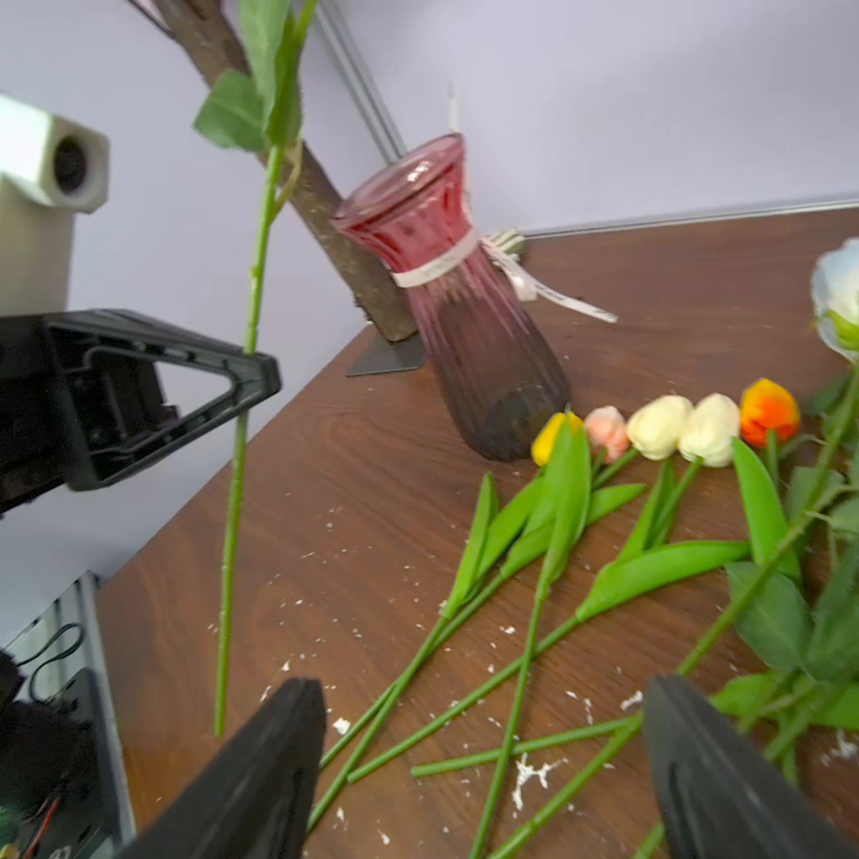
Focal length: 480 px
As a shutter curtain closes across the frame starting from the left, which is hidden last, the yellow tulip at (543,445) or the orange tulip at (767,404)?
Answer: the orange tulip
To crop the yellow tulip at (543,445) out of this picture while leaving the orange tulip at (767,404) in, which edge, left or right, should the crop come from?
Answer: left
